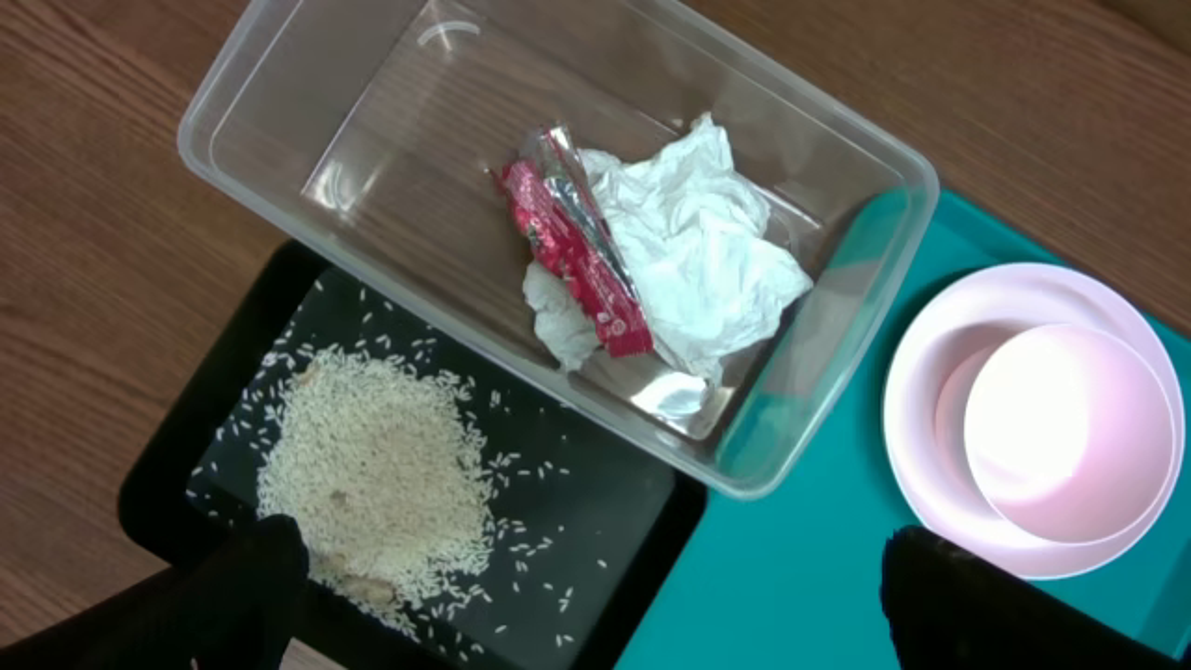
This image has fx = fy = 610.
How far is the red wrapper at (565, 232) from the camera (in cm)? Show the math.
True span ≈ 12.4 cm
Edge pixels: (527, 143), (617, 356)
Span in the image = √((617 - 527)² + (356 - 143)²) = 231 px
Distance from the camera = focal length × true span / span in the image = 610 × 12.4 / 231 = 32.7 cm
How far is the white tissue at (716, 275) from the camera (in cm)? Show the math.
True span ≈ 12.4 cm
Edge pixels: (665, 147), (746, 347)
Span in the image = √((746 - 665)² + (347 - 147)²) = 216 px
Distance from the camera = focal length × true span / span in the image = 610 × 12.4 / 216 = 35.0 cm
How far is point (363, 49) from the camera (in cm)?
34.9
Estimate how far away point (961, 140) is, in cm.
39.5
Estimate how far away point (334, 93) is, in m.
0.34
